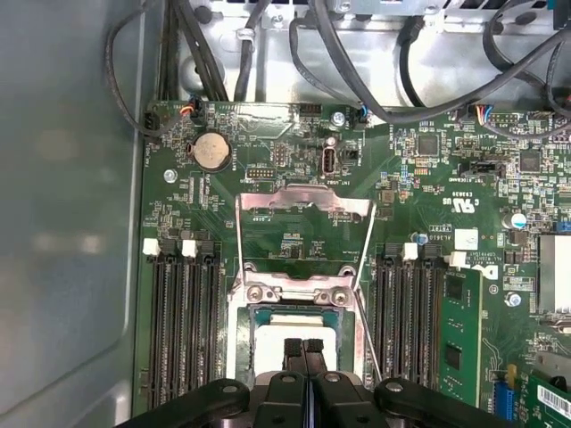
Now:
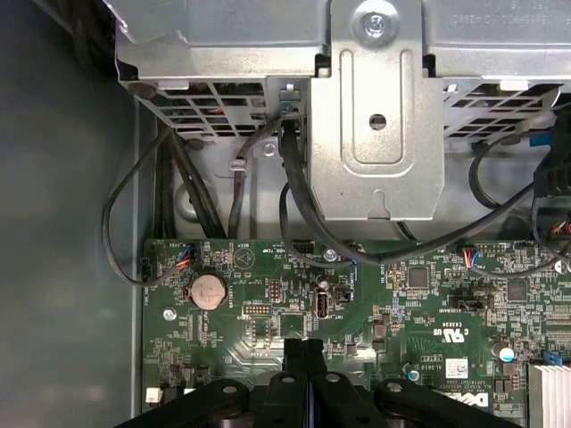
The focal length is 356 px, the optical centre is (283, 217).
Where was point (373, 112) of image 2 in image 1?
out of view
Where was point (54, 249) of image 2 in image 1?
[55, 26]
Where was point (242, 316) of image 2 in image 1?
[245, 179]
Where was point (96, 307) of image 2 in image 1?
[96, 129]
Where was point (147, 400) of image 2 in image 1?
[144, 251]
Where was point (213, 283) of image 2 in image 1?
[217, 141]
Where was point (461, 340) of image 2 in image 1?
[471, 210]
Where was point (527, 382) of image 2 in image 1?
[538, 255]
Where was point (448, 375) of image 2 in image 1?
[457, 246]
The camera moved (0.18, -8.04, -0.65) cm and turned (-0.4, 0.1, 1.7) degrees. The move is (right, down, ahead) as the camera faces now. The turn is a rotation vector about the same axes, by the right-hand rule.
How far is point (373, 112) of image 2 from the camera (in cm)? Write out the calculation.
Same point in image 1: out of view, so can't triangulate
Depth ≈ 12.8 cm
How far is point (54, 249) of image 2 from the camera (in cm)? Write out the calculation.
Same point in image 1: (55, 26)
Lens distortion: small
Without the rotation = (55, 26) rotated by (0.4, -0.1, -1.7) degrees = (48, 29)
Disparity in y = 29 - 249 = -220 px
Pixels from centre = 29 - 217 = -188 px
Depth = (focal length * move down - pixels from centre * move ahead) / disparity = (356 * (-8.04) - (-188) * (-0.65)) / (-220) = (-2862.24 - 122.2) / (-220) = -2984.44 / (-220) = 13.6 cm
